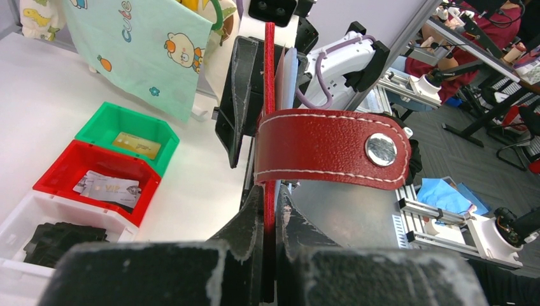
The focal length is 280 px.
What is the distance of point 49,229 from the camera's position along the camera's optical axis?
49.2 cm

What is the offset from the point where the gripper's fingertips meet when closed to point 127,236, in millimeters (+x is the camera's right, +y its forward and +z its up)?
(-273, 361, -135)

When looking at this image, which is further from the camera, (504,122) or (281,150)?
(504,122)

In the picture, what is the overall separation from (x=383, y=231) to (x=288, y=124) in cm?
80.8

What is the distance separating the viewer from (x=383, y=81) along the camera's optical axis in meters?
1.36

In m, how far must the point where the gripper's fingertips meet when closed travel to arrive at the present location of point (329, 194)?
0.68

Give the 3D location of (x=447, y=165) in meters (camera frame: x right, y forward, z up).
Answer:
(1.808, 2.848, -0.121)

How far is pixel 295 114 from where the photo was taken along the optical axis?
0.295ft

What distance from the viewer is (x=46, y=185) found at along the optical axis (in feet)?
1.60

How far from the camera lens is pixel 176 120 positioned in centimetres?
76.4

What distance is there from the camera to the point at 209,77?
0.60m

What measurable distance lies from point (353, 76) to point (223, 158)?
1.275 feet

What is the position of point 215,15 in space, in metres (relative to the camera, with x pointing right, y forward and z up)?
(-0.109, 0.508, 0.256)

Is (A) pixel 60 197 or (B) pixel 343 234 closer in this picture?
(A) pixel 60 197

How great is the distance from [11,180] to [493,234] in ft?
4.14

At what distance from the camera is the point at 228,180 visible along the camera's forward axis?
2.330ft

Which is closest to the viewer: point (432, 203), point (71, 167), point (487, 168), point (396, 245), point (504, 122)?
point (71, 167)

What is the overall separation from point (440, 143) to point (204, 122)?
3.08 m

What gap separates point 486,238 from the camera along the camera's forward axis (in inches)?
34.33

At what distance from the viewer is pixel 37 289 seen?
1.476 feet

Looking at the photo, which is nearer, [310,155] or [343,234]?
[310,155]

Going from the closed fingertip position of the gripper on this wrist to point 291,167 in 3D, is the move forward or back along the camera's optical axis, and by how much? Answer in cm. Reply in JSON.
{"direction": "back", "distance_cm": 6.1}

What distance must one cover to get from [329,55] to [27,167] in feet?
2.08

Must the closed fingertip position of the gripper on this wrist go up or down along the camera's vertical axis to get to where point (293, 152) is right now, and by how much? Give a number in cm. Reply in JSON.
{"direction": "up", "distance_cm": 1.9}

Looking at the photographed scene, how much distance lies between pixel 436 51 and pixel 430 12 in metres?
0.29

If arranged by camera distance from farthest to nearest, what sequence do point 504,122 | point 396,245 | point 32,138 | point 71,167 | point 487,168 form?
point 504,122 > point 487,168 > point 396,245 > point 32,138 > point 71,167

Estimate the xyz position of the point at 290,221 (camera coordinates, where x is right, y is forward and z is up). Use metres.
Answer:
(0.006, 0.094, -0.023)
